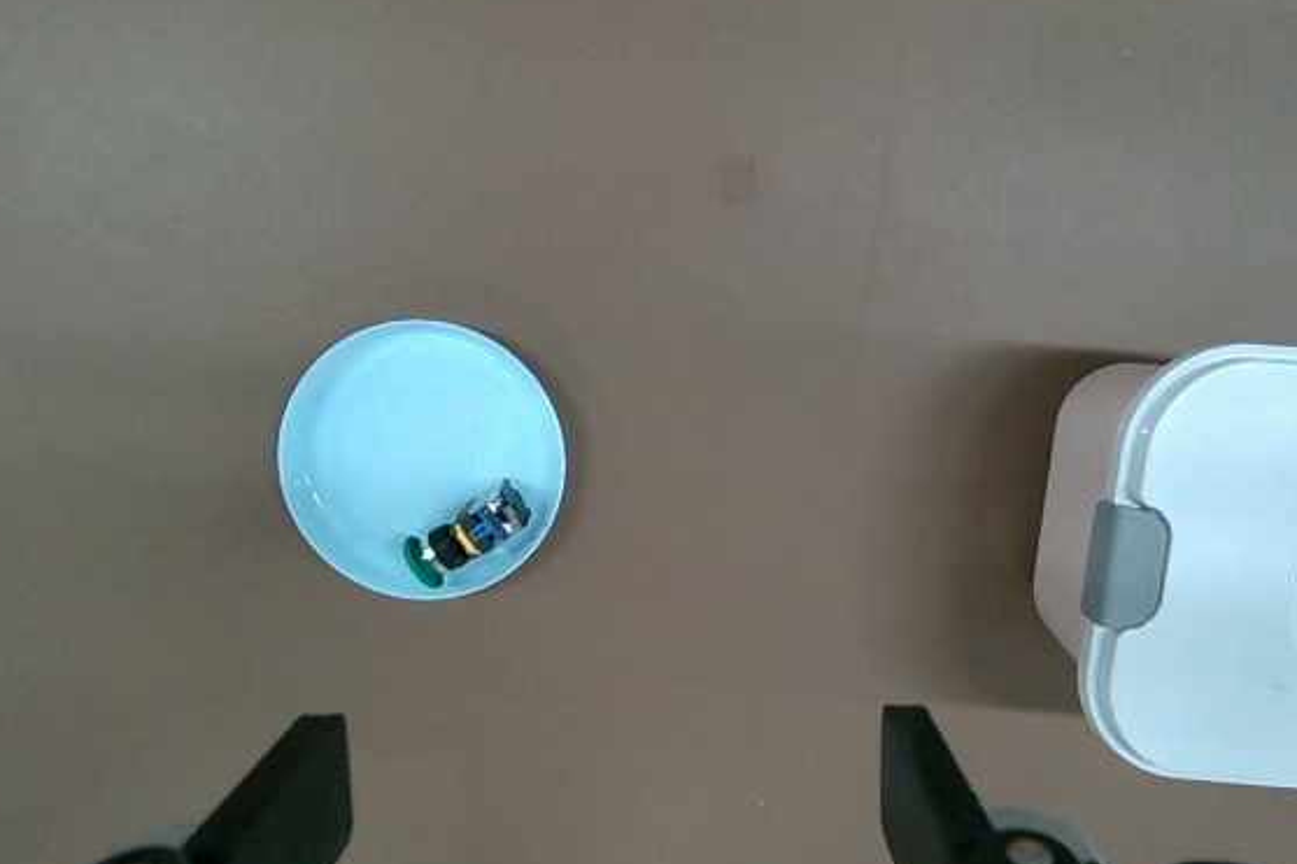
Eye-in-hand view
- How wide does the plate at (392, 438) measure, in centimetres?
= 18.7
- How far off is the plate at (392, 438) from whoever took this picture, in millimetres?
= 593
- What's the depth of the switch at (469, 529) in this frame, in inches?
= 22.4
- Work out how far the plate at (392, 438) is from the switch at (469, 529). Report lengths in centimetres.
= 8.3
